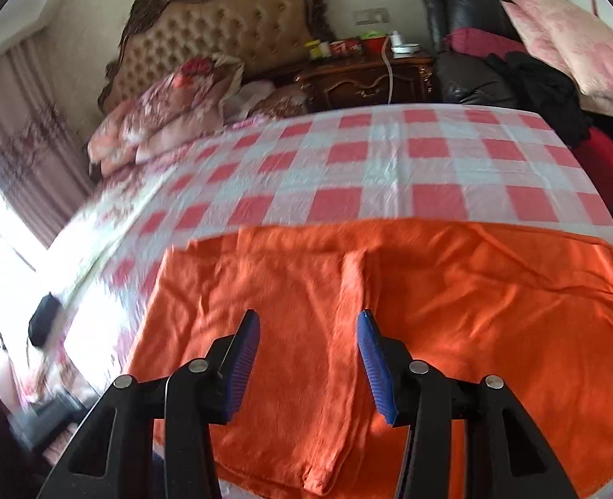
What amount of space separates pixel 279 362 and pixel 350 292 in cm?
7.8

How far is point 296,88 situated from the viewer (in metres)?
1.176

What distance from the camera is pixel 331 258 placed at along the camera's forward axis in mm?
225

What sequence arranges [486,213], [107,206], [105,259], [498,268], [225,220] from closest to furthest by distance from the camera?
[498,268], [486,213], [225,220], [105,259], [107,206]

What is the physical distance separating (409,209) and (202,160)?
47.9 centimetres

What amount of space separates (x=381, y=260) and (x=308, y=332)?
0.268ft

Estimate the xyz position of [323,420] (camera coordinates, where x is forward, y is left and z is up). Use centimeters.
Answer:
(15.3, -1.2, -11.8)

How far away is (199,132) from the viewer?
1.085 metres

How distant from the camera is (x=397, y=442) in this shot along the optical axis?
0.414 ft

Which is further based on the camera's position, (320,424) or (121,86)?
(121,86)

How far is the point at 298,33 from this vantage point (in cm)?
103.9

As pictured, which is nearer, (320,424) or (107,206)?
(320,424)

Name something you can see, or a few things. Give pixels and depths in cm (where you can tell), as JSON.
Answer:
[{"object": "red-and-white checked cloth", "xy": [392, 171], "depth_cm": 30.4}, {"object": "curtain", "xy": [15, 128]}]

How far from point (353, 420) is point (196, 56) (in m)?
1.882

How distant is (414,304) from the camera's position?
0.180 meters

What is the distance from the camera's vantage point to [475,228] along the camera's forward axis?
0.183 metres

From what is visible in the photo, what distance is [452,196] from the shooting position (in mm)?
248

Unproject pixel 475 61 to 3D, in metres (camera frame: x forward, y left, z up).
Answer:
(0.541, -0.541, 0.607)
